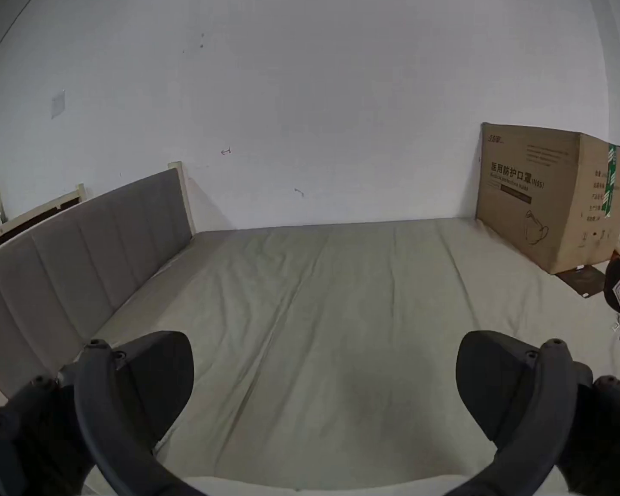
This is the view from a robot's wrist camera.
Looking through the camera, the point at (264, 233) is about 110.9 cm away.
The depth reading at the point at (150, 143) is 102.1 cm.
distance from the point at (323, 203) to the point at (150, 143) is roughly 96.6 cm
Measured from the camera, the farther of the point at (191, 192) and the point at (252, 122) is the point at (191, 192).
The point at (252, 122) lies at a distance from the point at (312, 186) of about 40.4 cm.
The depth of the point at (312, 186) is 109.1 cm.
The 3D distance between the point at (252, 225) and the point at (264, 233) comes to 12.4 cm.
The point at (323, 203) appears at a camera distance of 112.5 cm.
